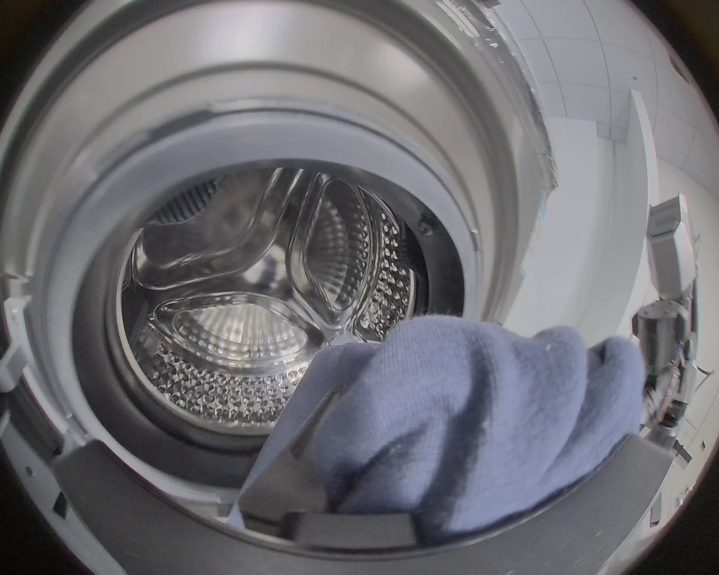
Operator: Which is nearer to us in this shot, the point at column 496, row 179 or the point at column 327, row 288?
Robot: point at column 496, row 179
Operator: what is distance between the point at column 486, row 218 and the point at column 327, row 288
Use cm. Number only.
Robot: 35.0
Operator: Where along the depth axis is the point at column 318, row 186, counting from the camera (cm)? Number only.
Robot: 33.5
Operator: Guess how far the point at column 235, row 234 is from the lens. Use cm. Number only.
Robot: 28.6
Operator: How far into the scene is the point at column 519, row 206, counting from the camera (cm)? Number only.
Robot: 14.7
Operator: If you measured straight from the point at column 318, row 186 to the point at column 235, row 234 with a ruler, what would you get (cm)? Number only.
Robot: 17.2
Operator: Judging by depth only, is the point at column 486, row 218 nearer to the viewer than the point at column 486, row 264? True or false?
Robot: true
